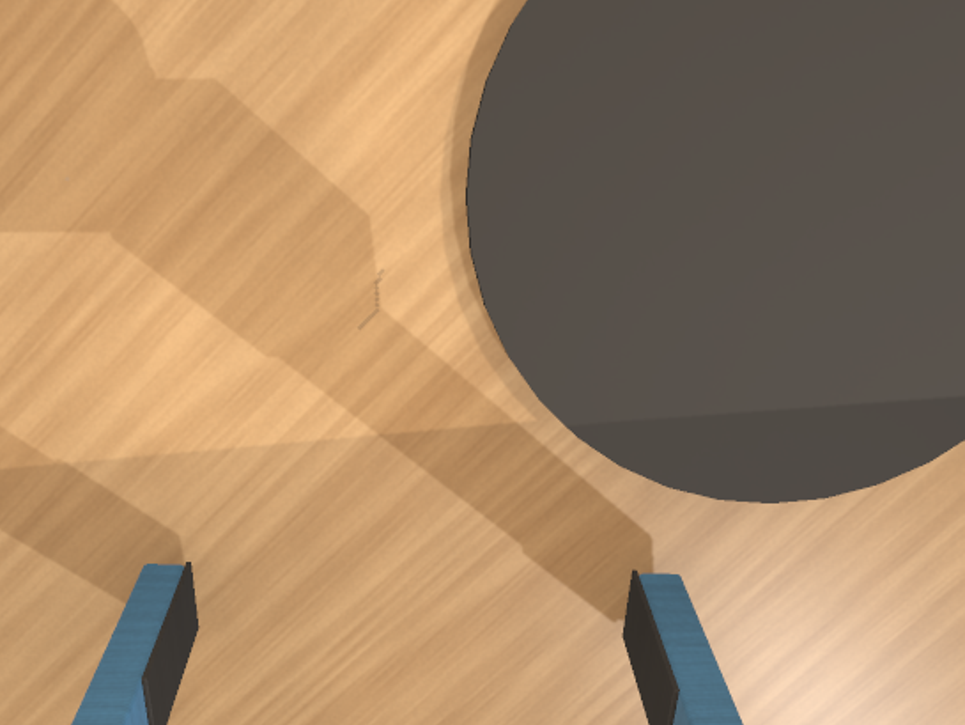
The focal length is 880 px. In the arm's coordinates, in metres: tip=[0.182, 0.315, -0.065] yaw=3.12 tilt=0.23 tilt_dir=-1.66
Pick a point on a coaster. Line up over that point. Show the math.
Coaster: pixel (733, 213)
Going straight down, the gripper lands at: (410, 590)
Error right in the image ~ 0.050 m
Error up in the image ~ 0.066 m
Image right, in the arm's axes = (cos(yaw), sin(yaw)) = (cos(3.12), sin(3.12)) = (-1.000, 0.022)
Image up, in the arm's axes = (-sin(yaw), cos(yaw)) = (-0.022, -1.000)
Move = error right * image right + error up * image up = 0.050 * (-1.000, 0.022) + 0.066 * (-0.022, -1.000) = (-0.051, -0.065) m
New position = tip + move = (0.182, 0.315) + (-0.051, -0.065) = (0.131, 0.250) m
Distance to move = sqrt((-0.051)**2 + (-0.065)**2) = 0.083 m
Lined up before the move (within 0.02 m)? 0.083 >= 0.02, so no
